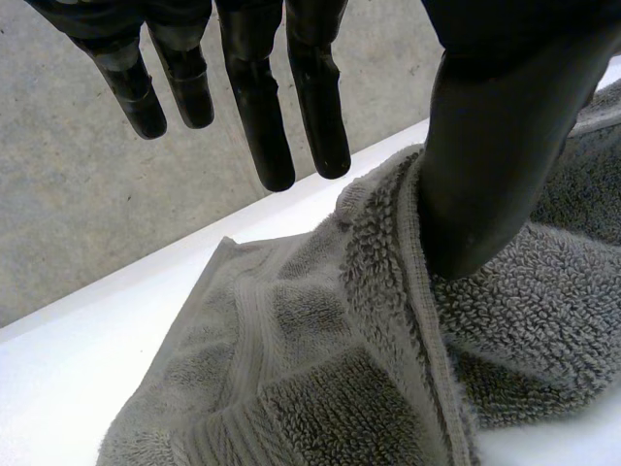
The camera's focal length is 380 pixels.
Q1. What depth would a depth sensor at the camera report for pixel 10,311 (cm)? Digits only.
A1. 58.6

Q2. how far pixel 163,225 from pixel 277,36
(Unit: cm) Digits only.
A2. 39.4

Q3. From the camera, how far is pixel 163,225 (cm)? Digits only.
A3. 65.8

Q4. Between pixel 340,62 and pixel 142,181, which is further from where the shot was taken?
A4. pixel 340,62

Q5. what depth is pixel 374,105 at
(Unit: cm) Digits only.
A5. 78.7

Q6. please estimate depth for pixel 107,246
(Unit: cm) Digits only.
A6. 62.7

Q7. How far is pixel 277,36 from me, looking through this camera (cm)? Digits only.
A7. 68.2

